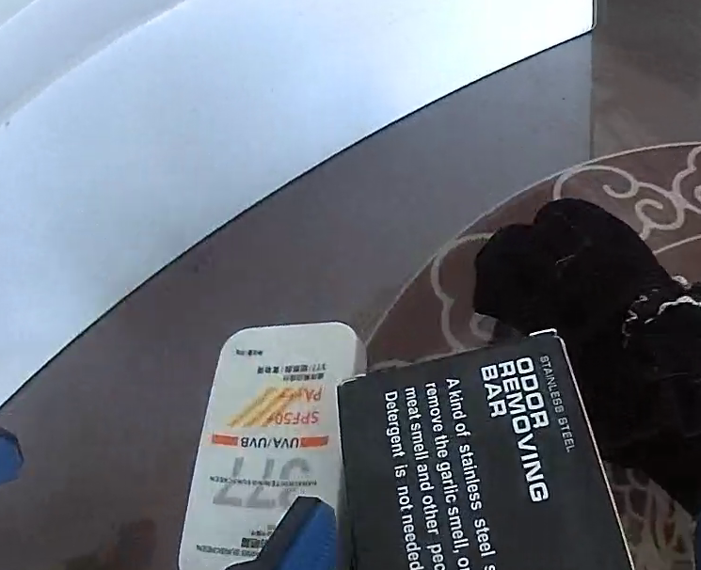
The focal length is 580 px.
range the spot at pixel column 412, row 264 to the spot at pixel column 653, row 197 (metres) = 0.095
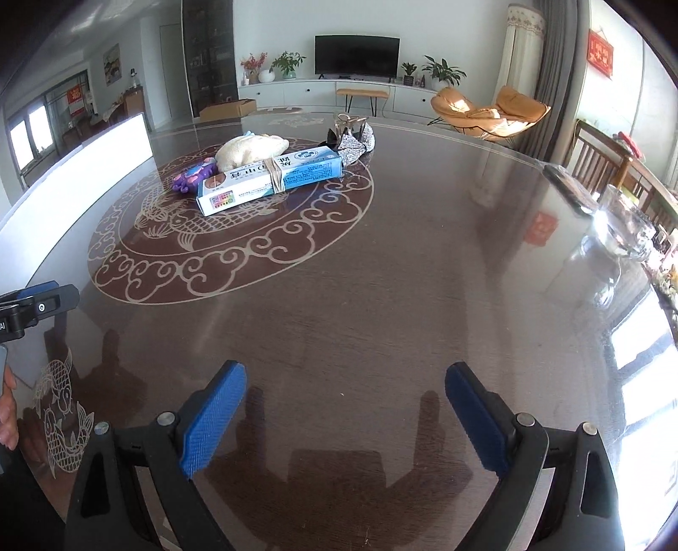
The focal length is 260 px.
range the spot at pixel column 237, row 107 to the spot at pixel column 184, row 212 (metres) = 2.814
